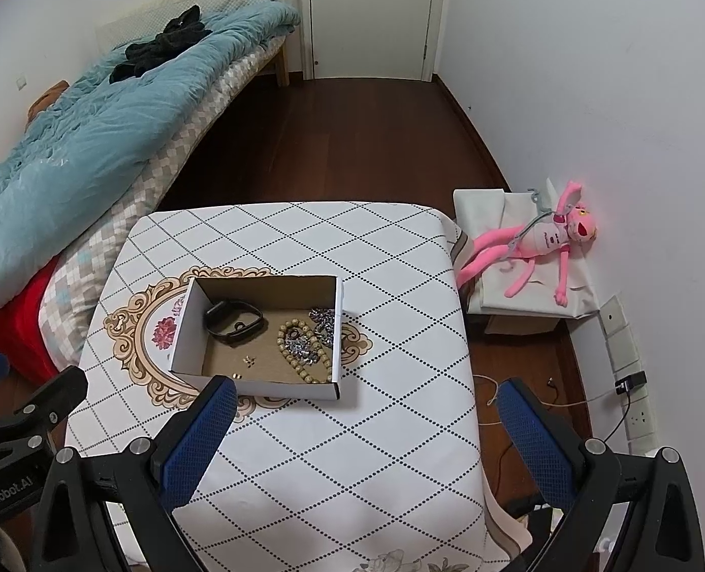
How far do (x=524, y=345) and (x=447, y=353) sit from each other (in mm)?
607

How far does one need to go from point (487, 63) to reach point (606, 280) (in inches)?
44.40

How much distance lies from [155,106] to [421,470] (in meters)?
0.881

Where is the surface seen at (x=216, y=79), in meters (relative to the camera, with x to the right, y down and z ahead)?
(-0.494, -0.736, 0.864)

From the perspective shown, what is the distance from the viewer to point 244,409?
12.81 inches

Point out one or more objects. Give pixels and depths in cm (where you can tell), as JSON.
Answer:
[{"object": "table", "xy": [369, 452], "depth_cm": 30.1}, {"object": "black wristband", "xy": [233, 323], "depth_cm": 38.3}, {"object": "open cardboard box", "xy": [261, 387], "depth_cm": 29.4}, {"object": "silver chain", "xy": [324, 323]}, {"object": "beige bead bracelet", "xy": [299, 356]}, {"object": "pink plush toy", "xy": [536, 244], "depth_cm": 71.5}]

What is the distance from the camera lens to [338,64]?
1.815 meters

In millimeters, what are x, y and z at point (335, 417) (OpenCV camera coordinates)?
(-20, 144, 323)

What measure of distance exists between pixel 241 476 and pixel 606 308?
2.700ft

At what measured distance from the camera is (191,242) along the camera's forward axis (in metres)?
0.464

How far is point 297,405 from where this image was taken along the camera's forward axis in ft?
1.083

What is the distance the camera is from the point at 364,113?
1.578m

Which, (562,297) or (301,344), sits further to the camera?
(562,297)

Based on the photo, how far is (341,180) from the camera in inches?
48.63

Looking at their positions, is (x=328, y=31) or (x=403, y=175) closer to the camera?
(x=403, y=175)

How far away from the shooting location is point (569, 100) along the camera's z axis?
618mm

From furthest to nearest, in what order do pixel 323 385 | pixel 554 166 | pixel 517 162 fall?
pixel 517 162
pixel 554 166
pixel 323 385

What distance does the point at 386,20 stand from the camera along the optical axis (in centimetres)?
150.4
